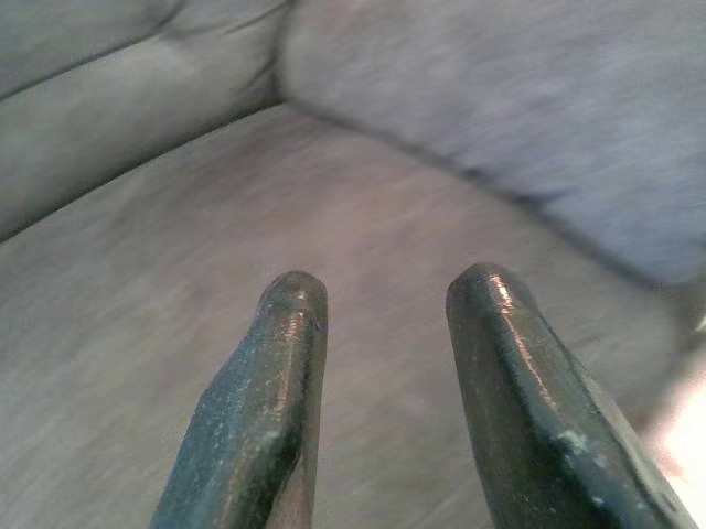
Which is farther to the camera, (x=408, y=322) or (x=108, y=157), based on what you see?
(x=108, y=157)

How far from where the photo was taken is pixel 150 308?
340mm

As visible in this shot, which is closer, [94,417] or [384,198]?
[94,417]

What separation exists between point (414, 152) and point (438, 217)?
101mm

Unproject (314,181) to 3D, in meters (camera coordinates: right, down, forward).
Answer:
(-0.036, -0.070, 0.411)

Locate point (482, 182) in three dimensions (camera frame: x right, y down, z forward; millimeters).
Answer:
(107, -63, 373)

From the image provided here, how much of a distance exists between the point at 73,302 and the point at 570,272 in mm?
388

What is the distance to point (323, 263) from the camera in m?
0.335

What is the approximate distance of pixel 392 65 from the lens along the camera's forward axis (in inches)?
17.17

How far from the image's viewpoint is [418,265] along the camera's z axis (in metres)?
0.321

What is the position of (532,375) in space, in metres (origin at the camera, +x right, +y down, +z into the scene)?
(0.025, 0.017, 0.062)

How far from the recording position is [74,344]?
1.100ft

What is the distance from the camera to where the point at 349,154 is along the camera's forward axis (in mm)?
437

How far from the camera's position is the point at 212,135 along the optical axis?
0.560 meters

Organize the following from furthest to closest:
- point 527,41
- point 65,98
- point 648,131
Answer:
point 65,98, point 527,41, point 648,131

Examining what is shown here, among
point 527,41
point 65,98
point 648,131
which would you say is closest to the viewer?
point 648,131

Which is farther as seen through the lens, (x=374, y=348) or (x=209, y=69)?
(x=209, y=69)

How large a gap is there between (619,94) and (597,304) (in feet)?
0.448

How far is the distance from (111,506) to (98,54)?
493mm

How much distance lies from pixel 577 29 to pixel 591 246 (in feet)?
0.502

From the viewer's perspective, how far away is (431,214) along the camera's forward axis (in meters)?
0.352

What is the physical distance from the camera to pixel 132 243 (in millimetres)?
408

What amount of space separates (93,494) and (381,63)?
42.2 cm
